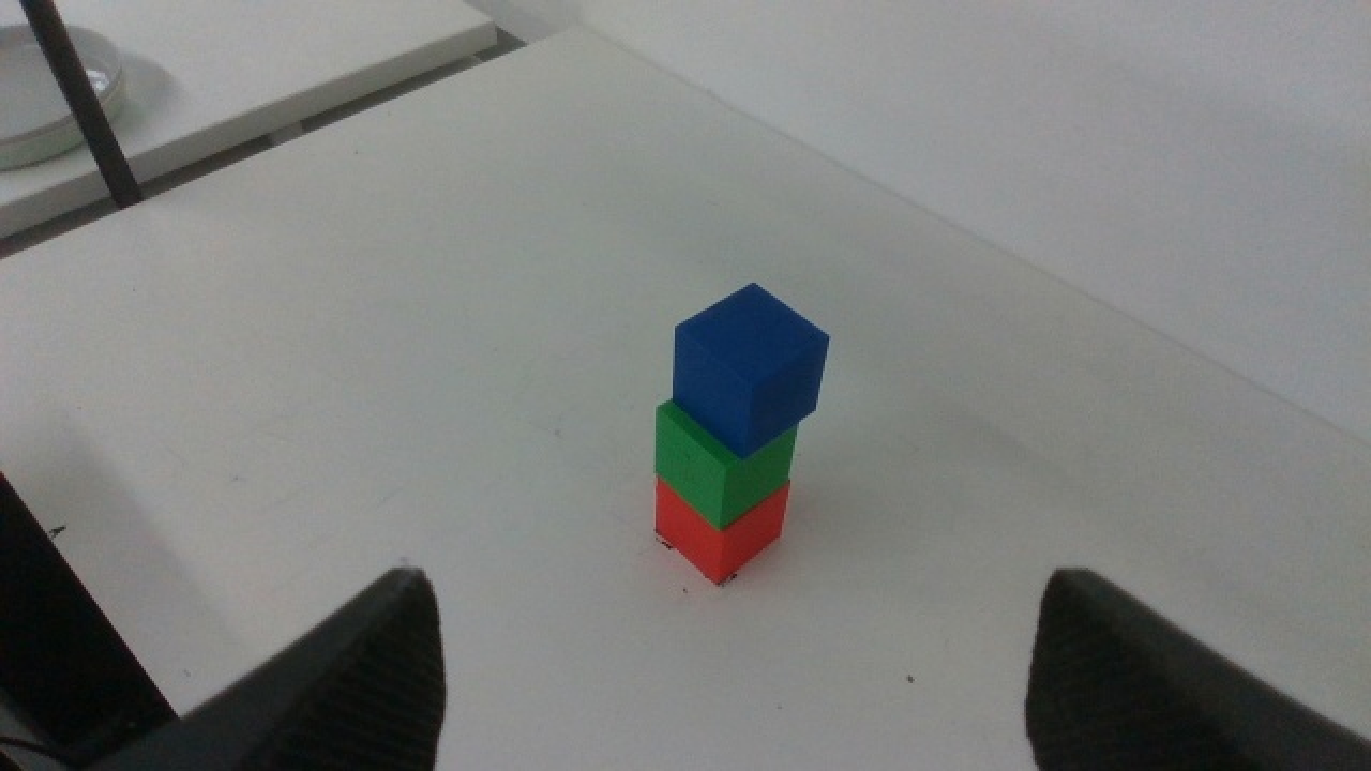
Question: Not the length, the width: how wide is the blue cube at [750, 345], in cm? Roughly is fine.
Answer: 7 centimetres

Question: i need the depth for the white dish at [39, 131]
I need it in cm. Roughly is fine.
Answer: 72 centimetres

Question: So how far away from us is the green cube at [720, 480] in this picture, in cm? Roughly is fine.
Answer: 45 centimetres

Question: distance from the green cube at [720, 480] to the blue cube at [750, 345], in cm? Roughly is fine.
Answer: 7 centimetres

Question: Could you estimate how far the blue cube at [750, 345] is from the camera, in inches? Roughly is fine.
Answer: 17 inches

